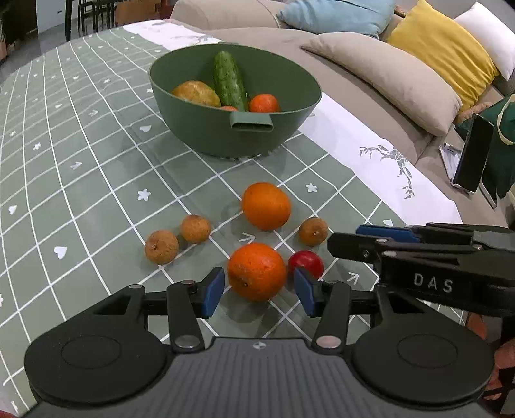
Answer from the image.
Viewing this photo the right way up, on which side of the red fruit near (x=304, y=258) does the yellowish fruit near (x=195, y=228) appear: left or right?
left
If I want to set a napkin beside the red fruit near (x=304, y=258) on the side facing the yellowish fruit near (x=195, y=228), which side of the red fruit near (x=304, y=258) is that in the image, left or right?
left
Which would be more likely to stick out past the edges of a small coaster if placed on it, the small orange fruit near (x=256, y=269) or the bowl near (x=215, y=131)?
the bowl
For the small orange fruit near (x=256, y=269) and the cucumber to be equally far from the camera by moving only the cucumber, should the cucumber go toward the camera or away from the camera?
toward the camera
